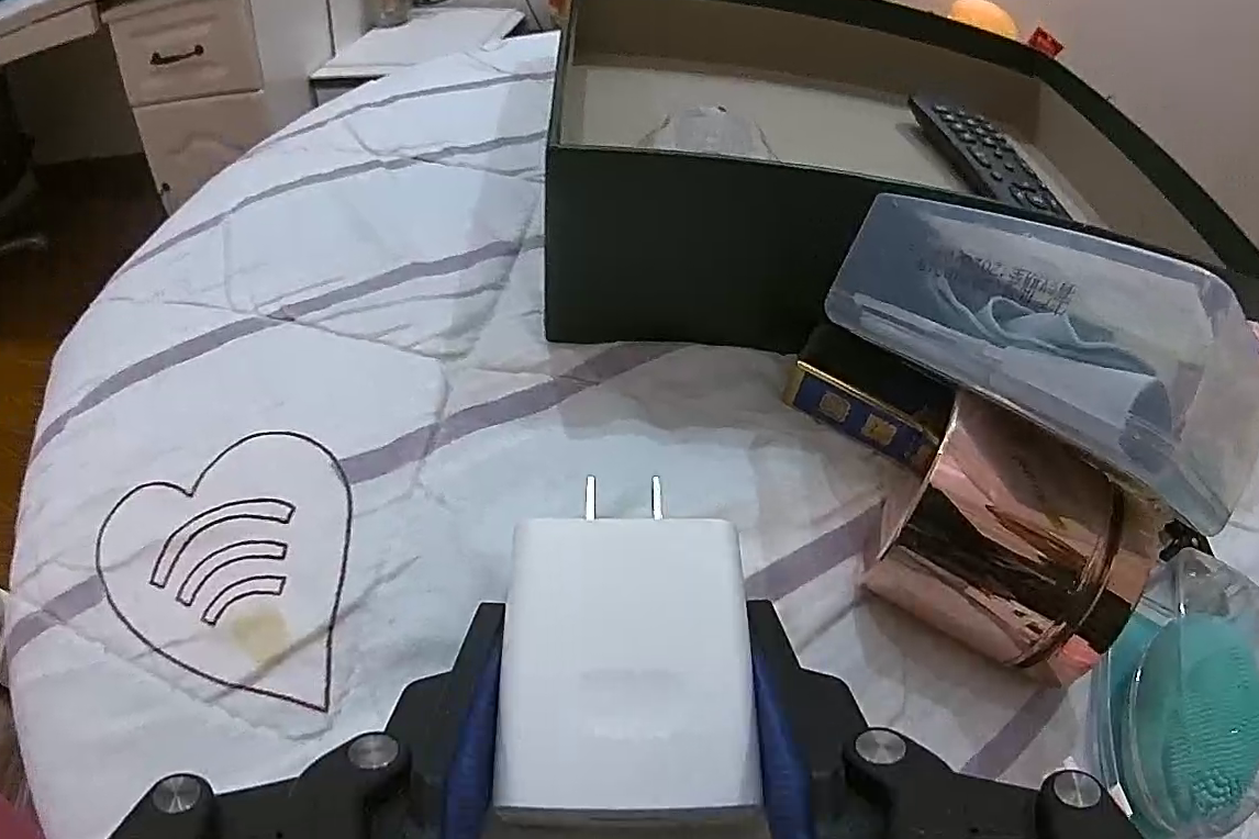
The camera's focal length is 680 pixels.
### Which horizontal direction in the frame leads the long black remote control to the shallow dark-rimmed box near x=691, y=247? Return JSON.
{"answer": "left"}

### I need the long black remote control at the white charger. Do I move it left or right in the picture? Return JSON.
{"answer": "left"}

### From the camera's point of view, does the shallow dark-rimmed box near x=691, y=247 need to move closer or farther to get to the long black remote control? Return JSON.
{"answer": "farther"}

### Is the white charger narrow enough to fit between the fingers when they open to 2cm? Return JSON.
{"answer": false}

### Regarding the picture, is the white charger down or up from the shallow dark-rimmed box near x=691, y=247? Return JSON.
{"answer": "down"}

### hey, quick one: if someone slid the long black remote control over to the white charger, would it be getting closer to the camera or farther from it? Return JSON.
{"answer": "closer"}

